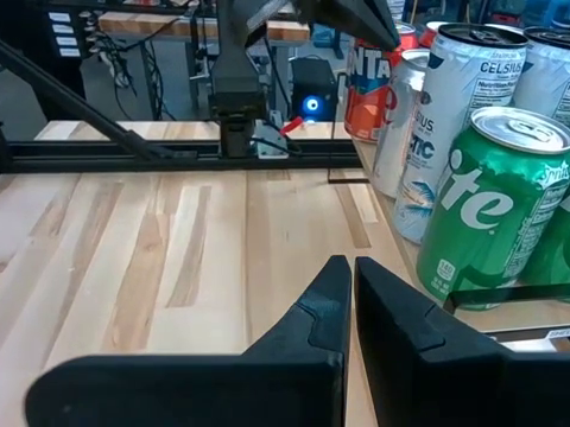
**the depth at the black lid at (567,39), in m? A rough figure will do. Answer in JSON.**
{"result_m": 0.23}

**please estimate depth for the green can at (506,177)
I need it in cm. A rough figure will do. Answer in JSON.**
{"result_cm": 19}

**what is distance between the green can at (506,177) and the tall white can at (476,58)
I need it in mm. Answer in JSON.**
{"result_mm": 75}

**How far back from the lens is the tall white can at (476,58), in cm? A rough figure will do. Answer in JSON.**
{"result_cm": 22}

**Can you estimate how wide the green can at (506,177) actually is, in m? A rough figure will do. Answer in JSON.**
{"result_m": 0.06}

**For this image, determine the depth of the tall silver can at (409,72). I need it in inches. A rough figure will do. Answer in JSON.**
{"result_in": 12}

